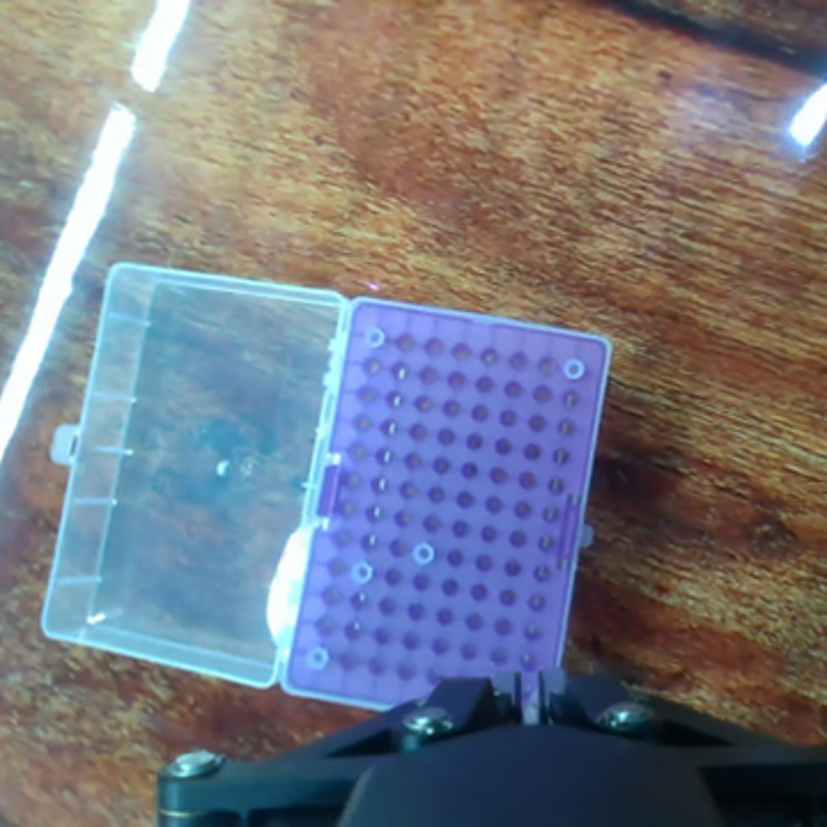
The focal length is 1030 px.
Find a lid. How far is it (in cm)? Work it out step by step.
Position in the image: (189, 444)
Endpoints: (150, 658), (220, 279)
Apparent span = sqrt((220 - 150)^2 + (658 - 279)^2) = 385 px
Physical span: about 13.2 cm
Distance from the camera = focal length * physical span / apparent span = 1030 * 13.2 / 385 = 35.3 cm
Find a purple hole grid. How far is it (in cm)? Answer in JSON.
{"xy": [465, 423], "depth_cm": 31.7}
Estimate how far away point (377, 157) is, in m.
0.371
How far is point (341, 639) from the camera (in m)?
0.314
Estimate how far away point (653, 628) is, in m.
0.356
